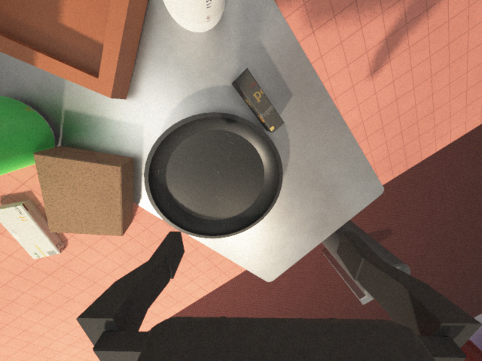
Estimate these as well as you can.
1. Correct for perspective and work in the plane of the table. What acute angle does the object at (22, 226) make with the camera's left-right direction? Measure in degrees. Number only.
83
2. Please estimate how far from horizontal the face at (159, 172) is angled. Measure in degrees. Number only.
39
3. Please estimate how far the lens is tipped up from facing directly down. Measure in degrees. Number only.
25
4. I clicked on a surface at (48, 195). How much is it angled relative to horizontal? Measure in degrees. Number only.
0
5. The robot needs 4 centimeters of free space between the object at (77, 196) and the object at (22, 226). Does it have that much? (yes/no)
no
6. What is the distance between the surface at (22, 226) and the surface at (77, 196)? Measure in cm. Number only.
8
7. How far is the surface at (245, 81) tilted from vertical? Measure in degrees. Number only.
90
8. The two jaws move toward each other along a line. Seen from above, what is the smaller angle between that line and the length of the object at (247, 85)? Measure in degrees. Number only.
50
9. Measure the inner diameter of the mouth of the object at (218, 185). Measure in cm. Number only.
13
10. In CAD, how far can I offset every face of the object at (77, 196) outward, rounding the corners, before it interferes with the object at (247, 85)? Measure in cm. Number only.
12
